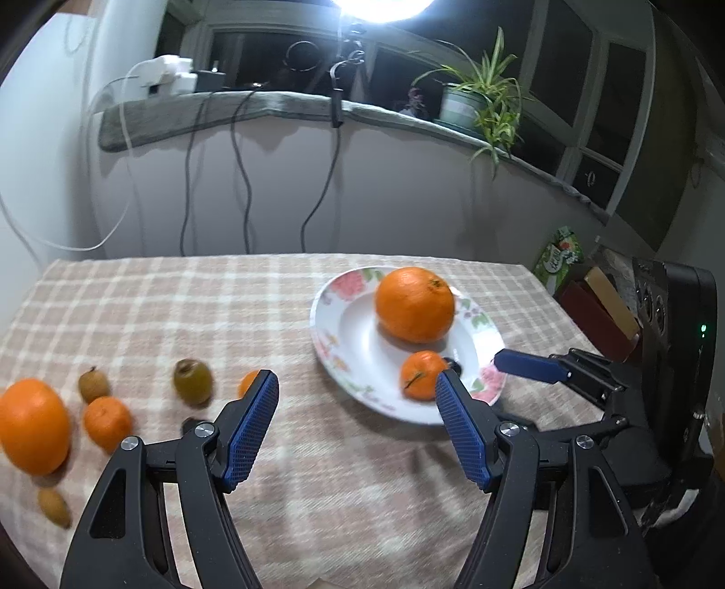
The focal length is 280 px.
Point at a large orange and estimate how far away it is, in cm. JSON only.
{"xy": [413, 301], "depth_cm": 22.0}
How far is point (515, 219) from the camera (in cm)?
63.9
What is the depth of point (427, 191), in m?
0.524
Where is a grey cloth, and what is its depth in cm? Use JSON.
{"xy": [154, 119], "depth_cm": 27.7}
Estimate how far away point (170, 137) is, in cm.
31.2
